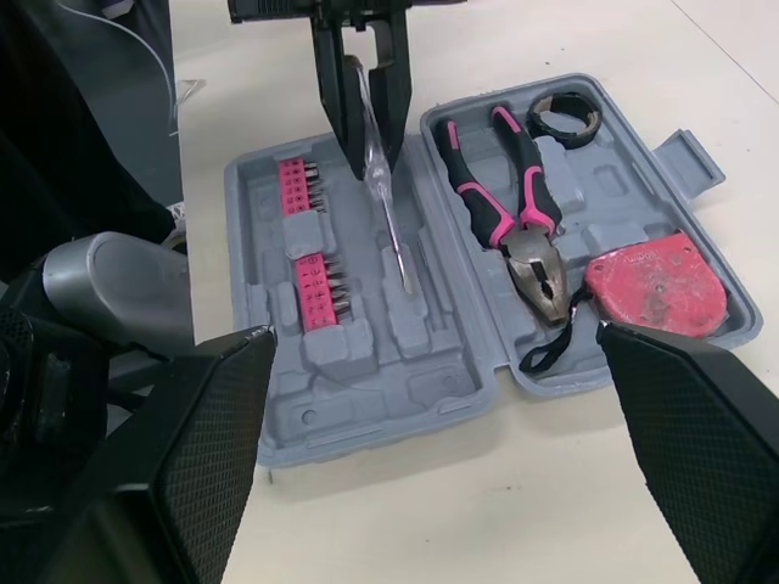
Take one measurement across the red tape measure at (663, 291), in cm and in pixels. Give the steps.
Actual span ~ 5.7 cm
Edges: (602, 309), (717, 277)
Apparent span = sqrt((717 - 602)**2 + (309 - 277)**2) = 119 px
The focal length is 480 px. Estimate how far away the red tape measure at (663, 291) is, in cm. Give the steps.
Distance from the camera = focal length * actual span / apparent span = 480 * 5.7 / 119 = 23.0 cm
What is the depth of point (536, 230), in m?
0.258
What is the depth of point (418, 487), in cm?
21.5
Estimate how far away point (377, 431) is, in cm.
21.3
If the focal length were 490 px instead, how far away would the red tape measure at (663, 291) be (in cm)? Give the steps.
Distance from the camera = focal length * actual span / apparent span = 490 * 5.7 / 119 = 23.5 cm
